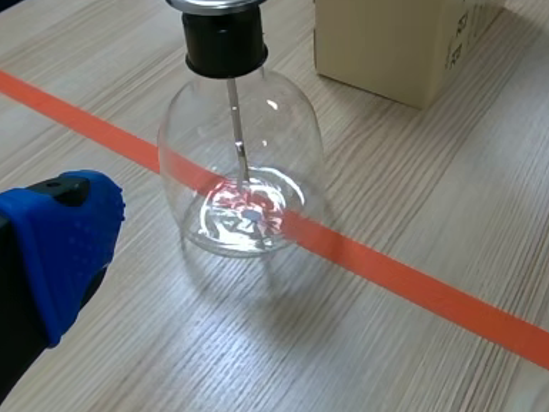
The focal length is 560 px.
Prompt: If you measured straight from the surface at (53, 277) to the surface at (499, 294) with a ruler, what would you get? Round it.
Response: approximately 26 centimetres

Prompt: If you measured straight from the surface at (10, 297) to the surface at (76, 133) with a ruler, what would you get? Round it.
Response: approximately 36 centimetres

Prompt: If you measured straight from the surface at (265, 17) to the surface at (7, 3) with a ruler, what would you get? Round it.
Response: approximately 30 centimetres

